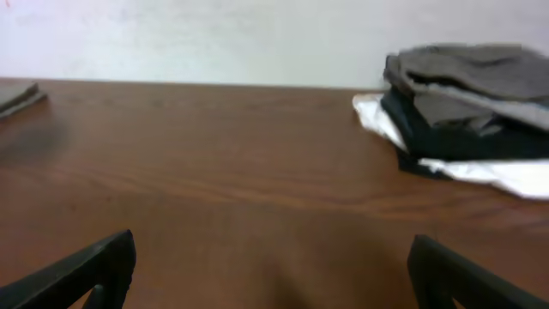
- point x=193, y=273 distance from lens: 9.9 in.
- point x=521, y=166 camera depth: 12.0 in.
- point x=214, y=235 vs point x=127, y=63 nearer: Point x=214, y=235.
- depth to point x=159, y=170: 14.7 in.
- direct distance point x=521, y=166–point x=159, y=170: 17.0 in.
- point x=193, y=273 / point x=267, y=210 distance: 3.9 in.
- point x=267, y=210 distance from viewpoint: 12.2 in.
